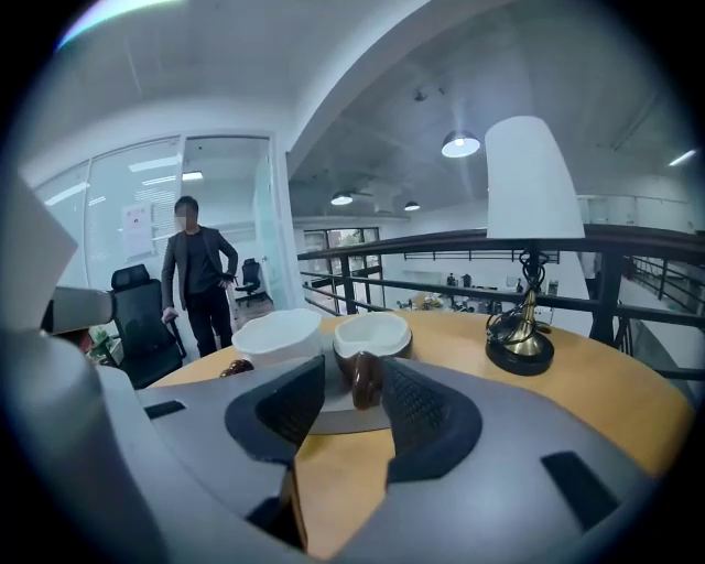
Query: If you measured from the camera, would the person or the point at (346, 425) be closer?
Result: the point at (346, 425)
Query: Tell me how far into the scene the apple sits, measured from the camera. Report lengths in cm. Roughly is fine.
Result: no apple in this image
Query: Is the point at (456, 263) farther from the camera than the point at (264, 202)? True or false?
Result: true
